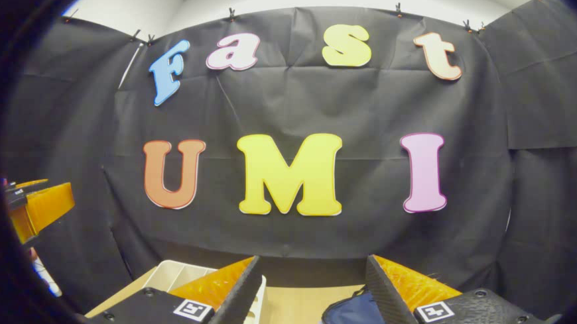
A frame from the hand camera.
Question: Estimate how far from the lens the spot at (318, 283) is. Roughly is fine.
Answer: about 69cm

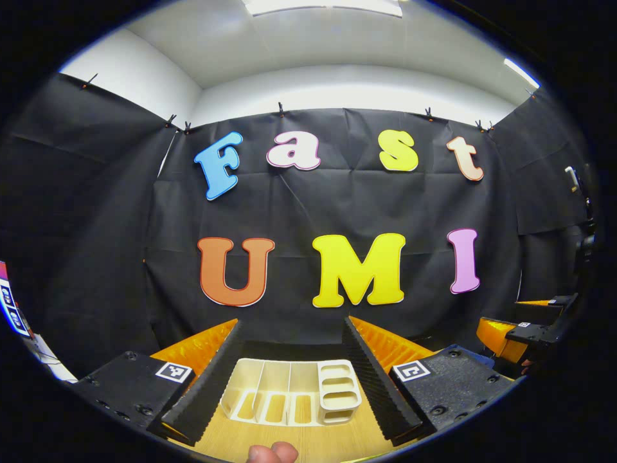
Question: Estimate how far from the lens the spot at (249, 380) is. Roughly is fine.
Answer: about 43cm

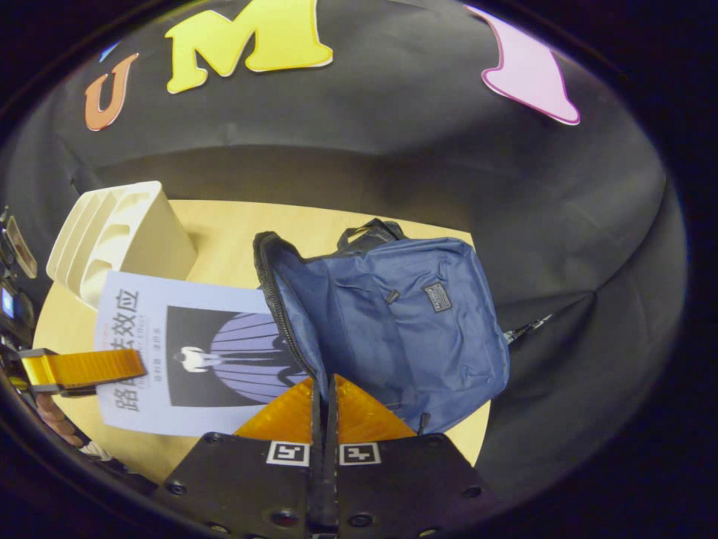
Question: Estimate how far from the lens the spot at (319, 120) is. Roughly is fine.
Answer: about 35cm

